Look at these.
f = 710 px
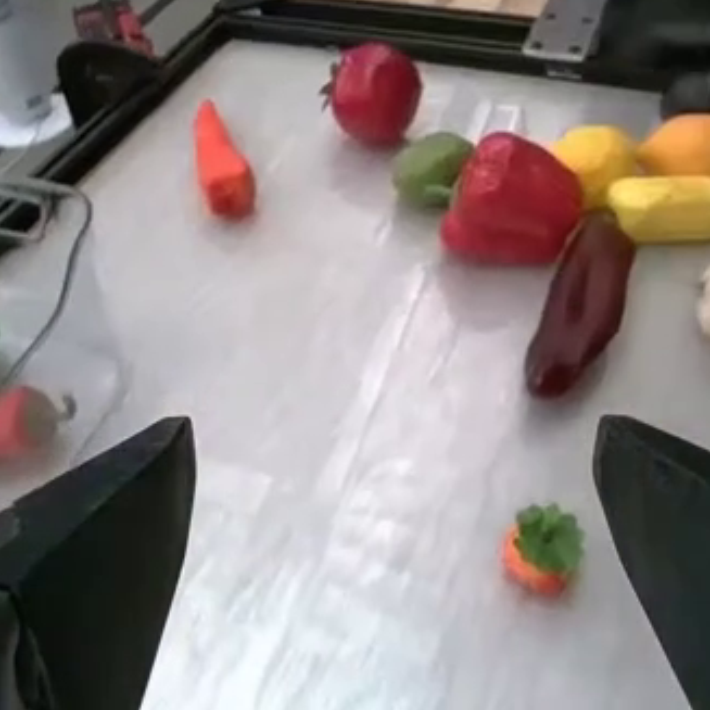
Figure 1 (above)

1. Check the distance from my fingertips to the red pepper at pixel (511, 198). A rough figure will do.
308 millimeters
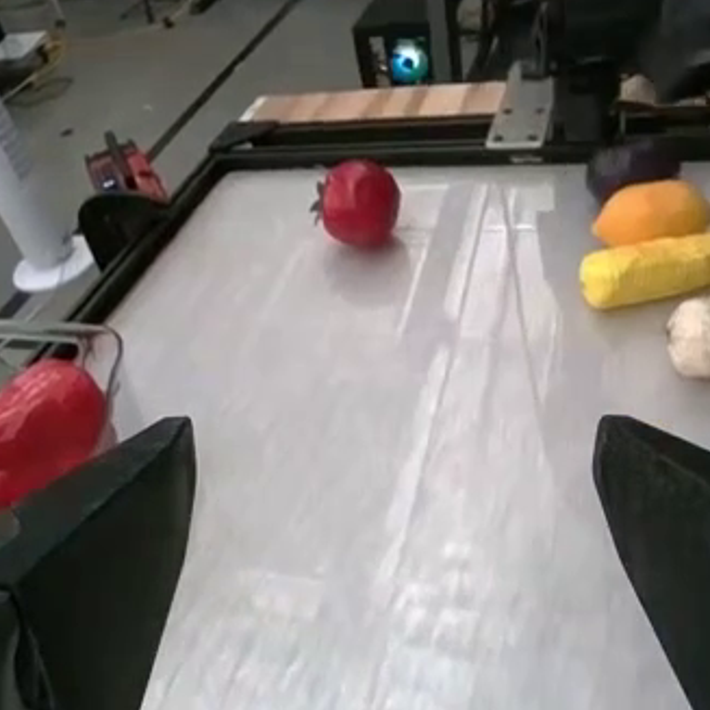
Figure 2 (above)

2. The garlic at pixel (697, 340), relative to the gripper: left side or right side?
right
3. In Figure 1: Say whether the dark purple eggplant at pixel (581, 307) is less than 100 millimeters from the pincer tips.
no
